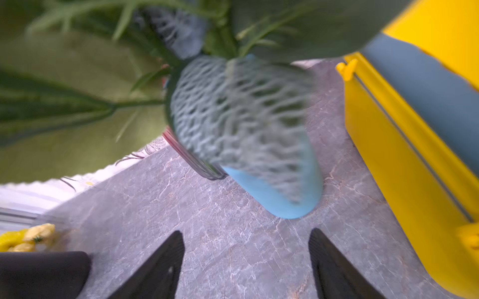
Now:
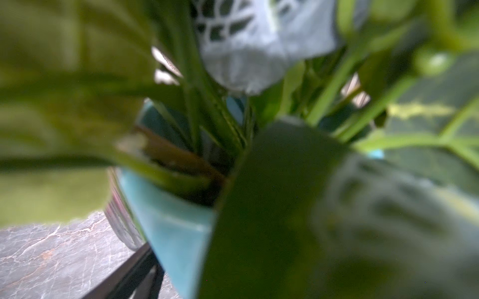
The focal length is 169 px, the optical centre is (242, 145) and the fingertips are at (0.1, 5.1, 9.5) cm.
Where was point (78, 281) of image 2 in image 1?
[190, 202]
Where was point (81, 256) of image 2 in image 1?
[186, 191]
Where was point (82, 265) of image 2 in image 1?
[189, 195]
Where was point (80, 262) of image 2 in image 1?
[187, 193]
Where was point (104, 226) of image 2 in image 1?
[191, 173]
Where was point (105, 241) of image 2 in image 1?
[195, 181]
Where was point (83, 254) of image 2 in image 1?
[187, 190]
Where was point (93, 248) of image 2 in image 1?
[190, 186]
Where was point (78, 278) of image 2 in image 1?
[189, 201]
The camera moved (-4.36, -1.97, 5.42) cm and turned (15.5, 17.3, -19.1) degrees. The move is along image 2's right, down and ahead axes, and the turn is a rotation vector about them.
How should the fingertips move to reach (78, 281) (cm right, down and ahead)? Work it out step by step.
Match in image 1: (190, 202)
Lens distortion: small
Corrected for the turn = (190, 202) rotated by (-15.5, -17.3, 19.1) degrees = (82, 238)
Disparity in y = 238 - 281 = -43 px
Pixels from centre = 238 - 145 = 93 px
Depth = (focal length × move down - pixels from centre × move ahead) / disparity = (169 × (-1.97) - 93 × 5.42) / (-43) = (-332.93 - 504.06) / (-43) = -836.99 / (-43) = 19.5 cm
Right of the camera ≈ -19.0 cm
Down from the camera ≈ 14.7 cm
Offset = (right, down, depth) - fingertips = (-19.0, 14.7, 19.5) - (0.1, 5.1, 9.5) = (-19.1, 9.6, 10.0) cm
Between the fingers? no
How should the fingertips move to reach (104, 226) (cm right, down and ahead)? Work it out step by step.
Match in image 1: (191, 173)
Lens distortion: small, but non-square pixels can throw off triangulation
Depth ≈ 25.3 cm
Right of the camera ≈ -20.8 cm
Down from the camera ≈ 11.3 cm
Offset = (right, down, depth) - fingertips = (-20.8, 11.3, 25.3) - (0.1, 5.1, 9.5) = (-20.9, 6.2, 15.8) cm
Between the fingers? no
